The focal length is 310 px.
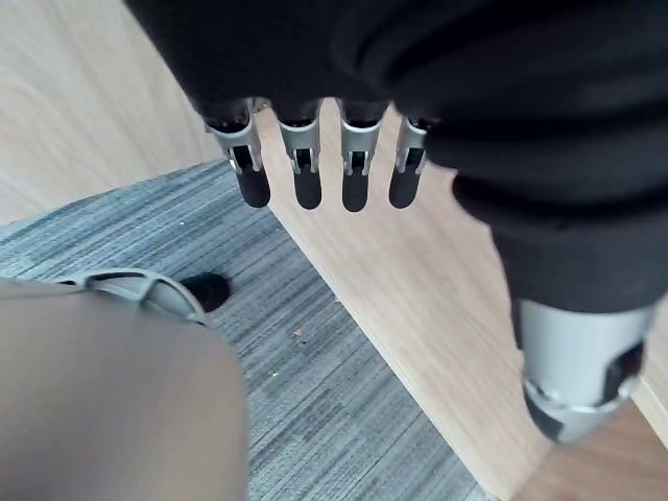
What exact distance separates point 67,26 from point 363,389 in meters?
0.638

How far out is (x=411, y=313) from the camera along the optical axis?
0.611 metres

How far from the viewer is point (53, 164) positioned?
16.00 inches

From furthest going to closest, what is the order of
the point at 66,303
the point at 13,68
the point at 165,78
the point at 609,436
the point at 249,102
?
1. the point at 609,436
2. the point at 165,78
3. the point at 13,68
4. the point at 66,303
5. the point at 249,102

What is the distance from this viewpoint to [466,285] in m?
0.654

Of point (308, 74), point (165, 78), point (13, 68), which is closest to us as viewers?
point (308, 74)

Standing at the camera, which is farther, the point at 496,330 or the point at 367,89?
the point at 496,330

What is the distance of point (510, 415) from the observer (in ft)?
2.050

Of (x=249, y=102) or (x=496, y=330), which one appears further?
(x=496, y=330)

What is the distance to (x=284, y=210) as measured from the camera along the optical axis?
23.46 inches

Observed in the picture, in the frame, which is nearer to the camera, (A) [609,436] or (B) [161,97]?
(B) [161,97]

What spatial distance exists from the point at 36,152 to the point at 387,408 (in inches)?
26.30

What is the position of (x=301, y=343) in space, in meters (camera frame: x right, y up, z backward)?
(-0.082, -0.161, -0.606)

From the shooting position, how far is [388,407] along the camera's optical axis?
2.059 feet

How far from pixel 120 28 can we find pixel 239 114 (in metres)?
0.307

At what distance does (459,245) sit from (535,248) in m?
0.658

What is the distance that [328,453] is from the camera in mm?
578

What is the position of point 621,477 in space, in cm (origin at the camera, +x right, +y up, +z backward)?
(43.4, -34.1, -49.0)

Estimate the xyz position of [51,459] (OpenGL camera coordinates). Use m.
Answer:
(-0.102, -0.070, -0.109)

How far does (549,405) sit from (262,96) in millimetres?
86

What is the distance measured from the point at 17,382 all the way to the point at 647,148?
7.62 inches

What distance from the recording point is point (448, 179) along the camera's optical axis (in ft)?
2.279

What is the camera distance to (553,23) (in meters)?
0.032
